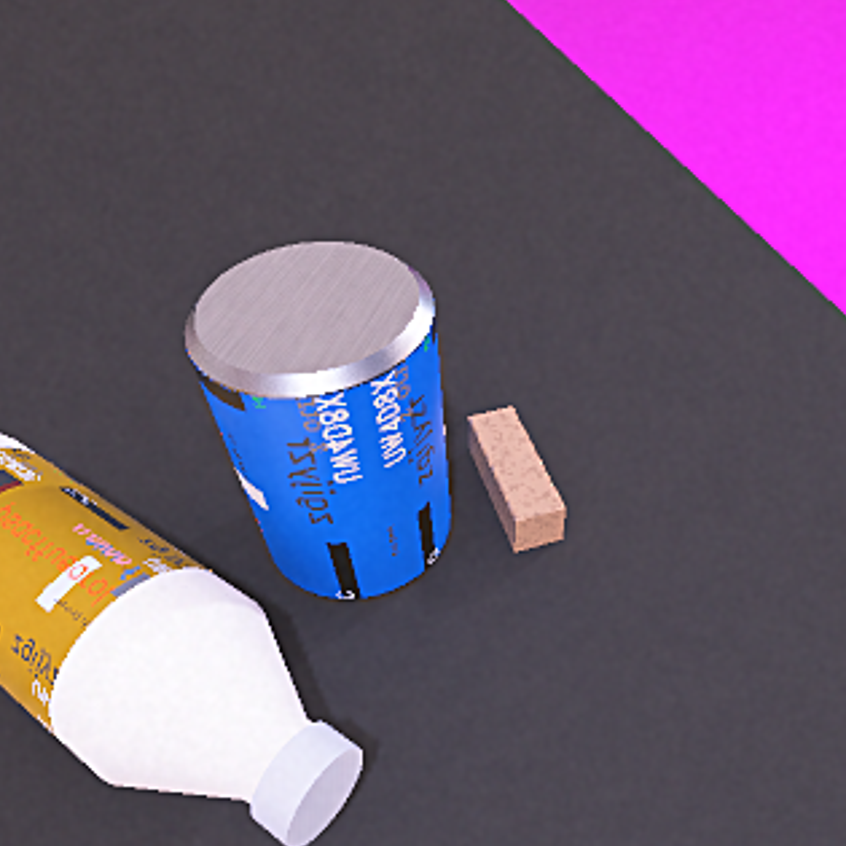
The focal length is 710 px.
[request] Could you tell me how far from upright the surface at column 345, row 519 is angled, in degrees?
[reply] 0
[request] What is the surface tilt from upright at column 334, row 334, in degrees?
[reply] 90
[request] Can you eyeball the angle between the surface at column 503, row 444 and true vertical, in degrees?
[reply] 90
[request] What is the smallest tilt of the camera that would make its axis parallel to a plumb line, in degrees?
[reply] 46
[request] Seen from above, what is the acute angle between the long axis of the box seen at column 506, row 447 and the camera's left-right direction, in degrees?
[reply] 75
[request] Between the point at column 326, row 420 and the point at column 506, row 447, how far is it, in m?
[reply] 0.109
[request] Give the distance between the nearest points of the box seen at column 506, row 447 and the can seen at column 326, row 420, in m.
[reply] 0.018
